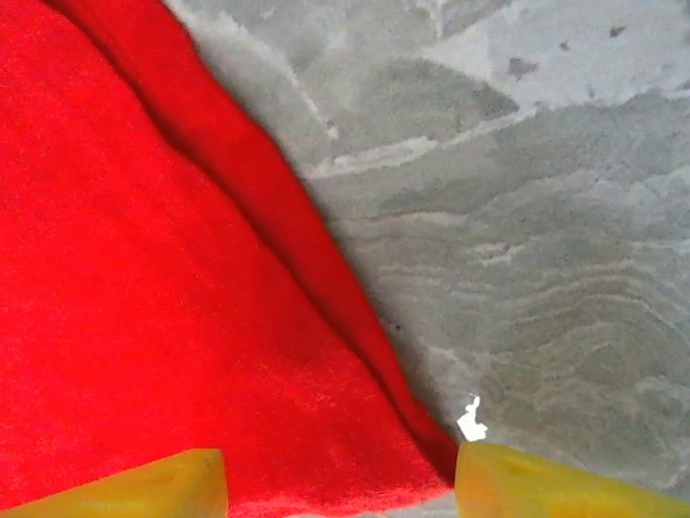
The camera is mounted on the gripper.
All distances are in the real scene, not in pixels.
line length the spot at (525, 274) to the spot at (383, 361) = 3.2 cm
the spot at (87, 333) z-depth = 13.1 cm
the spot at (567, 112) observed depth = 7.9 cm
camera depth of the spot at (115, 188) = 11.2 cm
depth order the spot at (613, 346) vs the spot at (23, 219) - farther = The spot at (23, 219)
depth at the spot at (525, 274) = 8.8 cm
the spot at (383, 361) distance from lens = 10.3 cm
